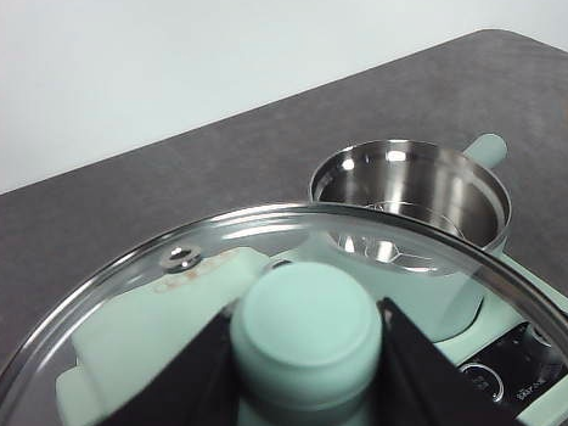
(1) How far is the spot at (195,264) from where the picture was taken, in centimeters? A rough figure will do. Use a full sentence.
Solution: The distance between the lens and the spot at (195,264) is 17 centimeters.
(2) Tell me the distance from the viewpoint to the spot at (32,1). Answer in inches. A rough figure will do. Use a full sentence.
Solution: From the lens, the spot at (32,1) is about 23 inches away.
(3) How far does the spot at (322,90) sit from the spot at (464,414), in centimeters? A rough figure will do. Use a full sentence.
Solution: The distance separating the spot at (464,414) and the spot at (322,90) is roughly 82 centimeters.
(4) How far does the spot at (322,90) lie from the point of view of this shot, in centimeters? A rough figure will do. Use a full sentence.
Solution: The range from the camera to the spot at (322,90) is 87 centimeters.
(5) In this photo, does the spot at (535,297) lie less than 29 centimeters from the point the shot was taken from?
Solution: Yes
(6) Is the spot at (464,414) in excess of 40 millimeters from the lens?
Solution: Yes
